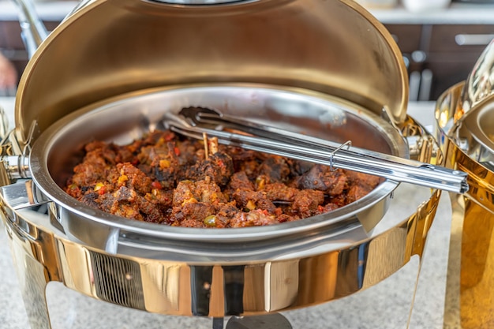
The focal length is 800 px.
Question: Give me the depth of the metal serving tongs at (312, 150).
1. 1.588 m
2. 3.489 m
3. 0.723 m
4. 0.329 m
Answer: 3.

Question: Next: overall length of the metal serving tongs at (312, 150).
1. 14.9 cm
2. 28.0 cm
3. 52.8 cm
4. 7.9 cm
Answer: 2.

